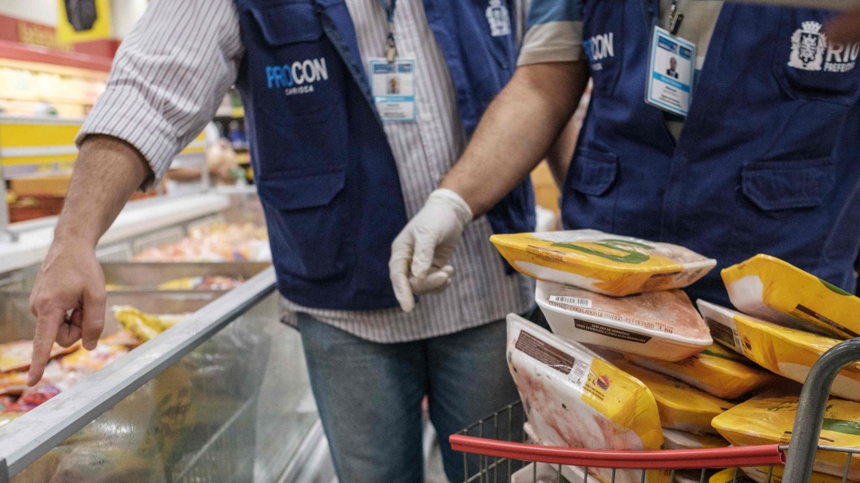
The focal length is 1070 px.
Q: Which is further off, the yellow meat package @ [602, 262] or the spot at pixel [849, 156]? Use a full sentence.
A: In terms of distance to the camera, between the yellow meat package @ [602, 262] and the spot at pixel [849, 156] the larger belongs to the spot at pixel [849, 156].
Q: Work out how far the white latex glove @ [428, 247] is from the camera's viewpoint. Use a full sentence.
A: The white latex glove @ [428, 247] appears at a camera distance of 1.38 metres.
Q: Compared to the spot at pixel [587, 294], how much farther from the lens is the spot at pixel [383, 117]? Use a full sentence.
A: The front-to-back separation from the spot at pixel [587, 294] back to the spot at pixel [383, 117] is 0.46 metres.
